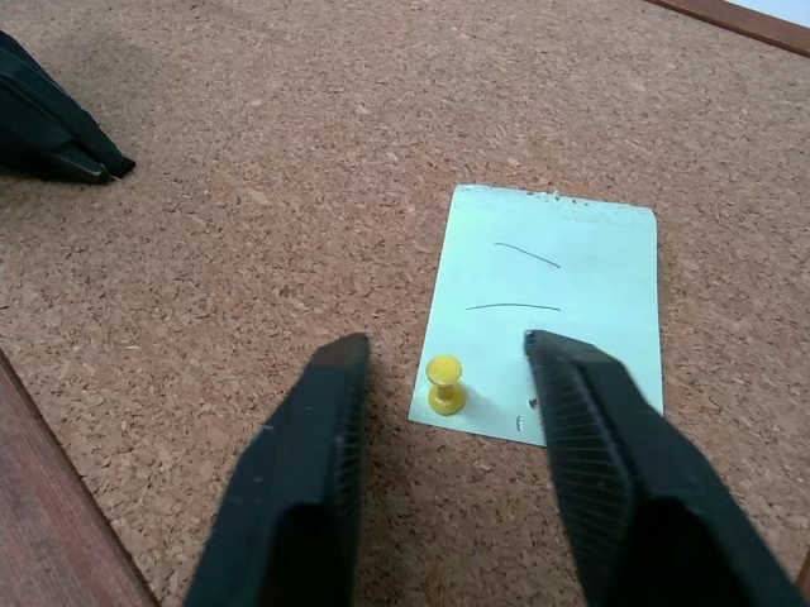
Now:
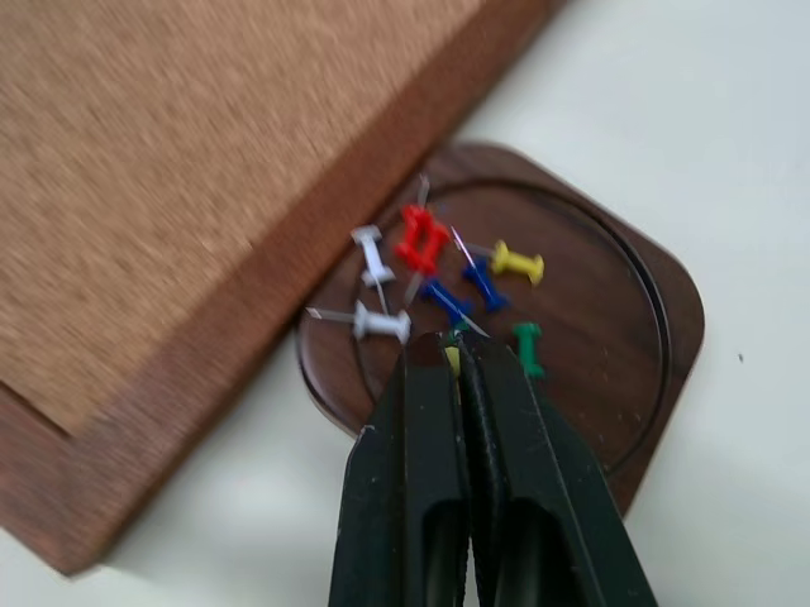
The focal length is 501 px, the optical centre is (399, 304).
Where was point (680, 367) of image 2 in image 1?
out of view
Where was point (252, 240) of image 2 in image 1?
out of view
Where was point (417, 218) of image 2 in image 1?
out of view
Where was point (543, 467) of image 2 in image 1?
on the gripper
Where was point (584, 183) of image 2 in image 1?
out of view
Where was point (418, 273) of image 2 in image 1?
out of view
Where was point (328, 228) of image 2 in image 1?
out of view
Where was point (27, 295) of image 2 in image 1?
out of view
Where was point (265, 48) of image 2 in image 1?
[668, 351]
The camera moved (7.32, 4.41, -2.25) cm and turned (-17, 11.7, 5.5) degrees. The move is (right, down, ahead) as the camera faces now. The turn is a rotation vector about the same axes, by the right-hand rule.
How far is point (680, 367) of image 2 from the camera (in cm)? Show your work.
Same point in image 1: out of view, so can't triangulate
Estimated depth ≈ 12.8 cm
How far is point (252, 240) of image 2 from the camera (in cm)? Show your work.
Same point in image 1: out of view, so can't triangulate
Estimated depth ≈ 12.1 cm
